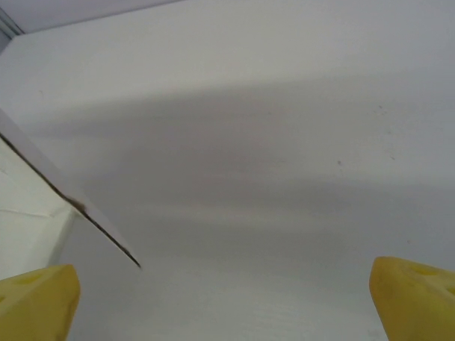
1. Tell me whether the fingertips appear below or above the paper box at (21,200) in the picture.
below
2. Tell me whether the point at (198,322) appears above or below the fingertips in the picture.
below
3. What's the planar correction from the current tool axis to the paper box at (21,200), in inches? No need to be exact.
left 10 inches; down 5 inches
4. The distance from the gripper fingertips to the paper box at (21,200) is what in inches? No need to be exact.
approximately 15 inches
